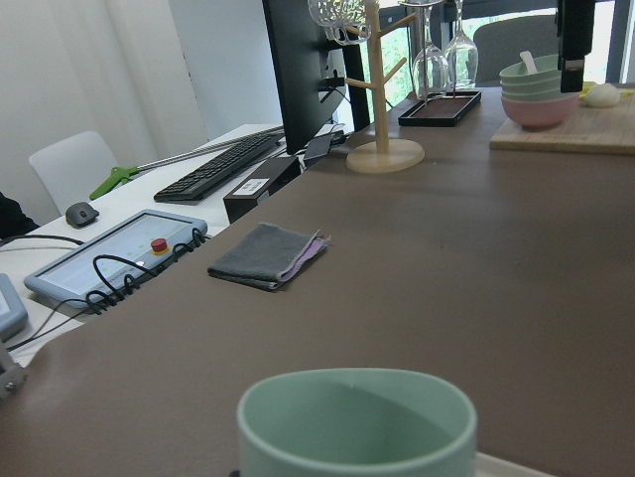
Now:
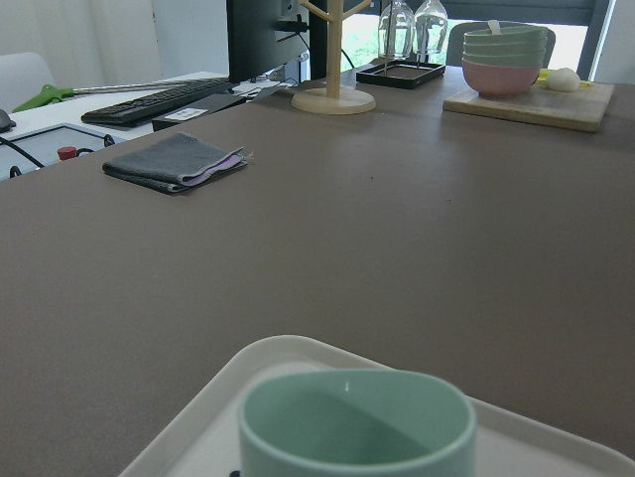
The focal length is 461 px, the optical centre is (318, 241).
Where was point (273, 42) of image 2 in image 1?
[317, 103]
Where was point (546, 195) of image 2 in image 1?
[608, 243]
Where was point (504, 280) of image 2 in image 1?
[586, 349]
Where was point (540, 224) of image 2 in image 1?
[608, 279]
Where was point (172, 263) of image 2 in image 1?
[296, 367]
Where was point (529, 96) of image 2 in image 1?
[572, 119]
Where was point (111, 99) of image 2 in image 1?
[174, 172]
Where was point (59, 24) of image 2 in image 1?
[105, 97]
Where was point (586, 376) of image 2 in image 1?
out of view
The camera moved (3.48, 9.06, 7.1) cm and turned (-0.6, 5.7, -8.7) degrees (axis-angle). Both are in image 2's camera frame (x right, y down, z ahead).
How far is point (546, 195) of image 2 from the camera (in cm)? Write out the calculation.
Same point in image 1: (608, 243)
Lens distortion: small
With the camera's turn undone = (608, 243) rotated by (0.6, -5.7, 8.7) degrees = (545, 276)
Disparity in y = 276 − 195 = 81 px
Pixels from centre = 276 − 241 = 35 px
Depth = (focal length × move down − pixels from centre × move ahead) / disparity = (461 × 9.06 − 35 × 7.1) / 81 = (4176.66 − 248.5) / 81 = 3928.16 / 81 = 48.5 cm
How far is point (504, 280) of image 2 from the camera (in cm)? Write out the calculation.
Same point in image 1: (586, 349)
Lens distortion: small
With the camera's turn undone = (586, 349) rotated by (0.6, -5.7, 8.7) degrees = (510, 373)
Disparity in y = 373 − 280 = 93 px
Pixels from centre = 373 − 241 = 132 px
Depth = (focal length × move down − pixels from centre × move ahead) / disparity = (461 × 9.06 − 132 × 7.1) / 93 = (4176.66 − 937.2) / 93 = 3239.46 / 93 = 34.8 cm
